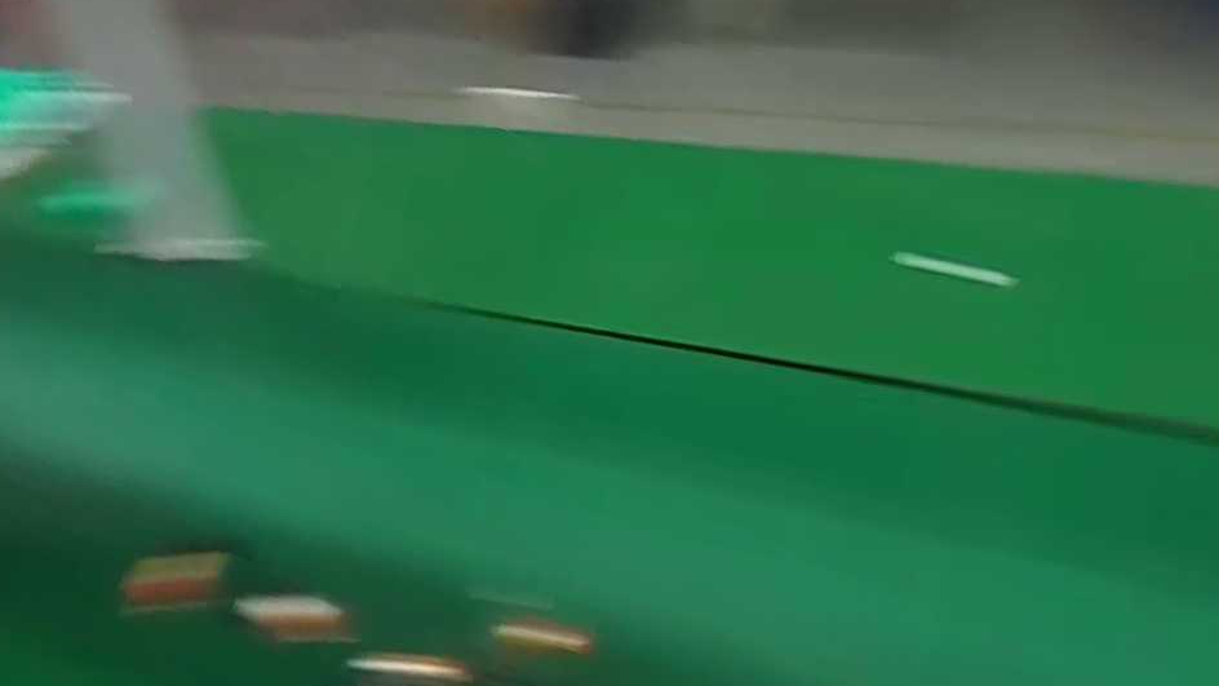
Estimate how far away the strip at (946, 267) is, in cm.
74.3
